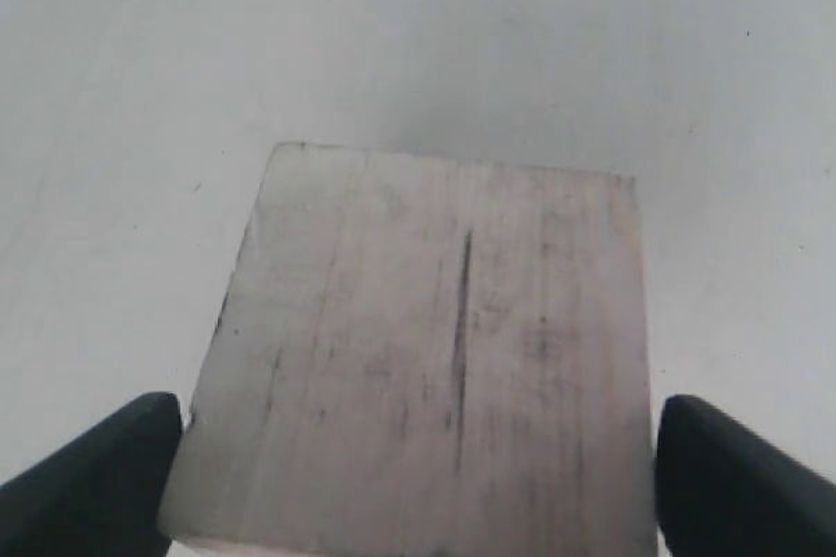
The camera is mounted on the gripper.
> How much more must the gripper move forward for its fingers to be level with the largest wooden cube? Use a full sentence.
To be level with the largest wooden cube, the gripper must still advance 0.6 cm.
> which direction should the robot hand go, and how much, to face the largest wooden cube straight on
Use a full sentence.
Lining the jaws up with the largest wooden cube requires a translation of 0.4 cm right and 1.4 cm up.
